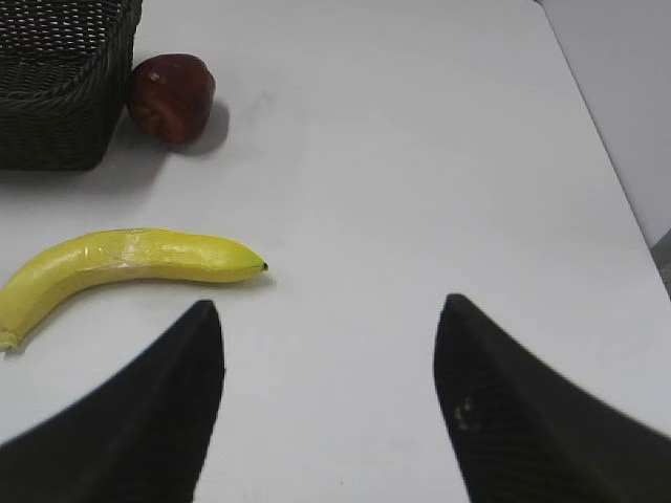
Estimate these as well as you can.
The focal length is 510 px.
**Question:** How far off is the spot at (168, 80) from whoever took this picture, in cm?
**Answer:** 43.9 centimeters.

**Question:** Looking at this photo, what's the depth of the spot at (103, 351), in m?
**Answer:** 0.360 meters.

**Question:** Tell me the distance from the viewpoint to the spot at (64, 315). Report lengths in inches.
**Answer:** 14.8 inches.

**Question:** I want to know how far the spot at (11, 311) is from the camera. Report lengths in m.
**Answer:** 0.350 meters.

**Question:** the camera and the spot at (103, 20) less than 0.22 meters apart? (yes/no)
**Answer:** No.

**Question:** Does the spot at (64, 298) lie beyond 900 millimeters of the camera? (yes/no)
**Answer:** No.

